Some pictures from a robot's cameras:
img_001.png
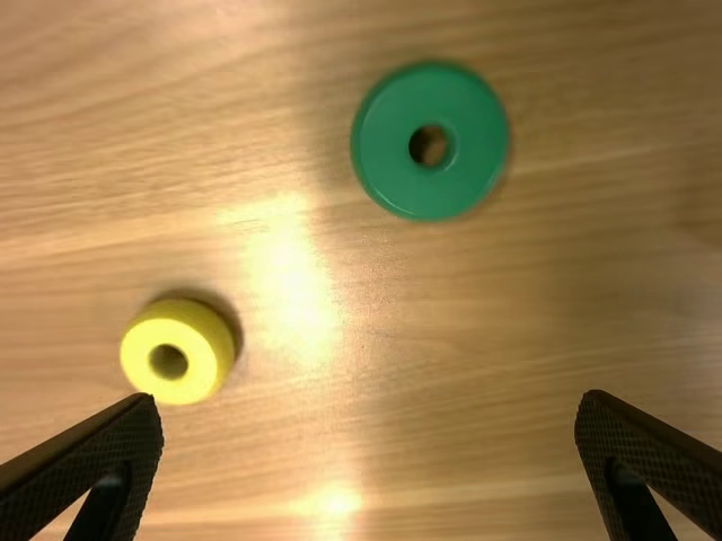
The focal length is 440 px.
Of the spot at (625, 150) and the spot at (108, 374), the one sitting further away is the spot at (108, 374).
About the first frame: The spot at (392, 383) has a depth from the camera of 21 centimeters.
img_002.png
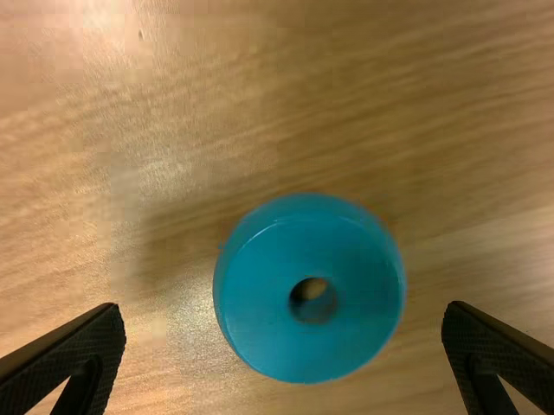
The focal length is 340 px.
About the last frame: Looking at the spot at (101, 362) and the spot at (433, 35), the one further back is the spot at (433, 35).
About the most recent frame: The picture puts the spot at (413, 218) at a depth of 12 centimeters.
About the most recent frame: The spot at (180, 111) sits 11 centimeters from the camera.
